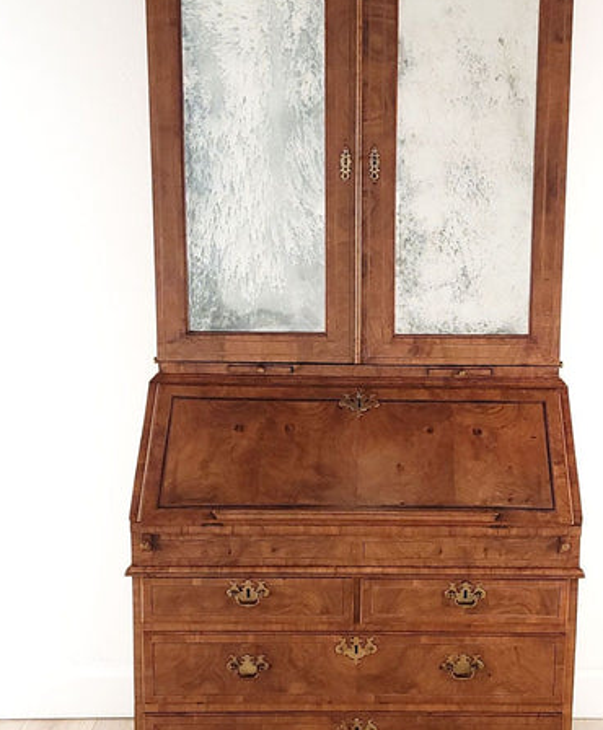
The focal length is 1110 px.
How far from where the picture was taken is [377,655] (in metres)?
2.47

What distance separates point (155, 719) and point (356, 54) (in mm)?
1529

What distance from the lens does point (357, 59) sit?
2.38 metres

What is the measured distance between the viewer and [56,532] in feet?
10.4

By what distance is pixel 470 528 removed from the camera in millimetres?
2382

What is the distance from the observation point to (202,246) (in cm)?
251

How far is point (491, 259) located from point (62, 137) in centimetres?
122

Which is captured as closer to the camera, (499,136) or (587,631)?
(499,136)

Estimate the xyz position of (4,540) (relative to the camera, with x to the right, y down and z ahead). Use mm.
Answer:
(-828, 487, 3174)

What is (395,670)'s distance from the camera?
2.48 m

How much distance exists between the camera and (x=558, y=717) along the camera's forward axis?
2475 millimetres

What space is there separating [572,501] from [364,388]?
53cm

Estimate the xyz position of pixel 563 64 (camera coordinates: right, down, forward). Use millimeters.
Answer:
(577, -664, 2389)

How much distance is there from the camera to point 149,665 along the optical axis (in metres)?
2.49

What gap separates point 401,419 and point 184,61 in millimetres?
928

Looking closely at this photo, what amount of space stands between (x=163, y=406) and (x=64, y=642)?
1046mm

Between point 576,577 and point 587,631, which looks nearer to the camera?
point 576,577

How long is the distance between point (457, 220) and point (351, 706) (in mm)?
1109

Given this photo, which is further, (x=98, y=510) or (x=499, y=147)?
(x=98, y=510)

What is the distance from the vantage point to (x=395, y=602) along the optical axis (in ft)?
8.02

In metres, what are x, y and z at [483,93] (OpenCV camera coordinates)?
(0.40, -0.60, 2.41)
